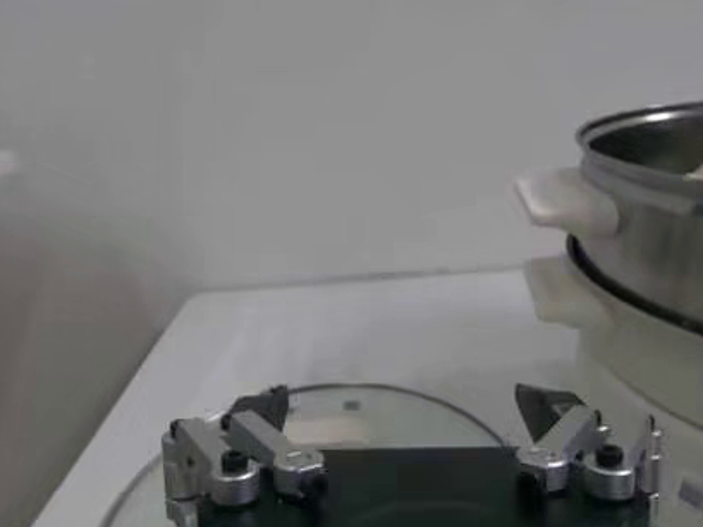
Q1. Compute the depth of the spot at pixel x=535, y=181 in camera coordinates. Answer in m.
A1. ~0.350 meters

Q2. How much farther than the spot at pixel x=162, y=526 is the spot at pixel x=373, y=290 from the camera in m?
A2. ~0.302 meters

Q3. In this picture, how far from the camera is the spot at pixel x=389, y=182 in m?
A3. ~0.667 meters

